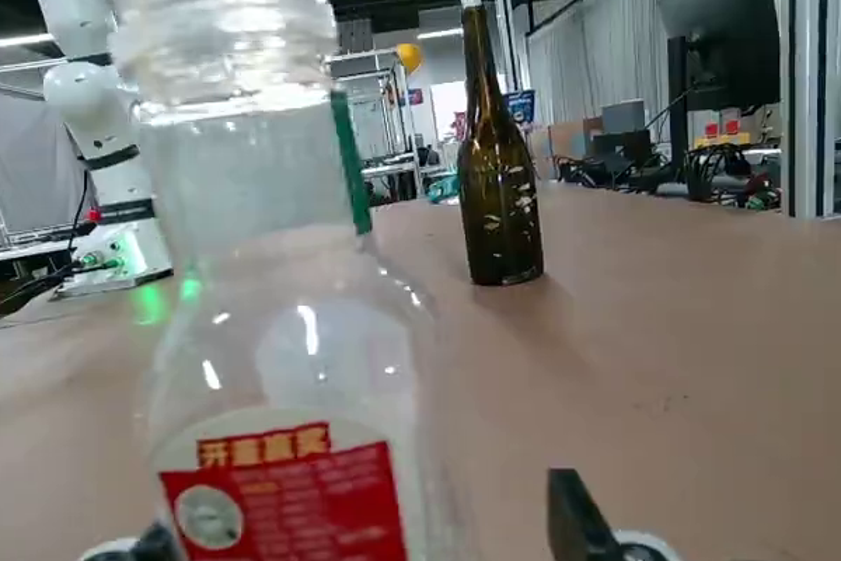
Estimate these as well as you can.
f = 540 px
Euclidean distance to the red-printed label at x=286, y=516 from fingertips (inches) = 3
